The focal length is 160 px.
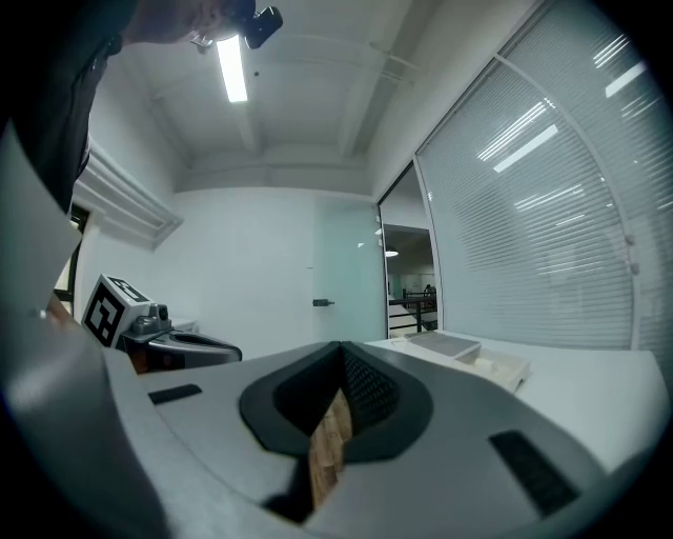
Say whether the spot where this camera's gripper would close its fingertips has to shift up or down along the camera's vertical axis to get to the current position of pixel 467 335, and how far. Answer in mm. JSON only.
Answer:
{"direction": "down", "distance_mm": 370}

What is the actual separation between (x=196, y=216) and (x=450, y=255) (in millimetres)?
2712

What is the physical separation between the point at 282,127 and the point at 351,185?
4.328ft

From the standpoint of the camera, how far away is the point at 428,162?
3.483 feet

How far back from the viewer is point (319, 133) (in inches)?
75.66

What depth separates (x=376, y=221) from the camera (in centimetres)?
200.0

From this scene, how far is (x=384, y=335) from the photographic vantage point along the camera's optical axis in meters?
1.767

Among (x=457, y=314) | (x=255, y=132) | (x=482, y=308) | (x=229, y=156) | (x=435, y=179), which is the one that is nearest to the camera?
(x=482, y=308)

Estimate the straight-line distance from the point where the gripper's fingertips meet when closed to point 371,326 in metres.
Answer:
1.810

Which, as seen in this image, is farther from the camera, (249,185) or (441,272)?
(249,185)

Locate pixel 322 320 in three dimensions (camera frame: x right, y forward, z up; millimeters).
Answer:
(-190, 1659, -598)

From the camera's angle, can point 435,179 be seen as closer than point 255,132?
Yes

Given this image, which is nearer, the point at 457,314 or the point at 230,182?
the point at 457,314

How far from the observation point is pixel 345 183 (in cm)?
209.3

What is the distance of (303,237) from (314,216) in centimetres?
30.1

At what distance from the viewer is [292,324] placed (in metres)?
1.611

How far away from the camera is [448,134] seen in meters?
0.801

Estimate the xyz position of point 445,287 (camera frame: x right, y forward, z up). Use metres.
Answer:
(0.728, 0.976, -0.156)

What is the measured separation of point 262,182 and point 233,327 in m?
1.832

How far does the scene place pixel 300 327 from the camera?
1620mm

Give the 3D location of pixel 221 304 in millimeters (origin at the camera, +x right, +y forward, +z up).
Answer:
(-1325, 1511, -441)

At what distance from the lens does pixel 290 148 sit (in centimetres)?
202.9

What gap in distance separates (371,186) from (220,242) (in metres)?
2.108

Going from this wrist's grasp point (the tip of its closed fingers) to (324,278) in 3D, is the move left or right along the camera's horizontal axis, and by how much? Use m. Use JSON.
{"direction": "left", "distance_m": 0.164}

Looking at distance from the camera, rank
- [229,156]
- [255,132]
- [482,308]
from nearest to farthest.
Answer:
[482,308]
[255,132]
[229,156]

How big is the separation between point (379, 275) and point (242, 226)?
1.735m

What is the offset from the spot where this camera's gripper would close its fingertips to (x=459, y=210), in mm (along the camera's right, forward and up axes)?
(766, 738, 406)
